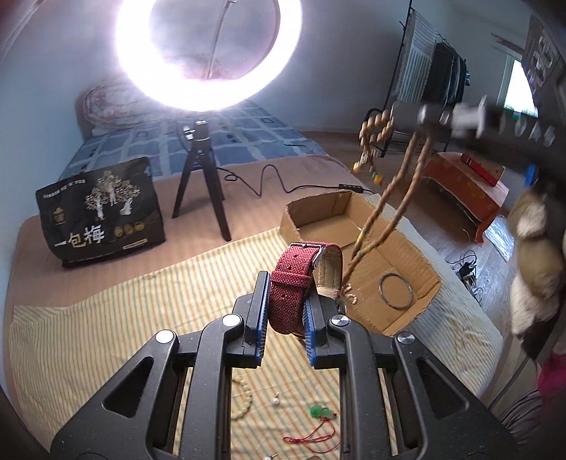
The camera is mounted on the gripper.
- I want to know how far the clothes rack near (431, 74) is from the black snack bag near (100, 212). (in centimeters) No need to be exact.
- Somewhere around 253 cm.
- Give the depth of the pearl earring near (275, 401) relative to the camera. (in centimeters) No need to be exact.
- I'd estimate 19 cm.
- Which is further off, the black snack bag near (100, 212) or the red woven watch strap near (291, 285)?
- The more distant is the black snack bag.
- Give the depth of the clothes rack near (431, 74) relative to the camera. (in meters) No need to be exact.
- Its depth is about 1.38 m.
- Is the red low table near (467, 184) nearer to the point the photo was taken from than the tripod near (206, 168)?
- no
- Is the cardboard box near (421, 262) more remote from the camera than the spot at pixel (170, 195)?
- no
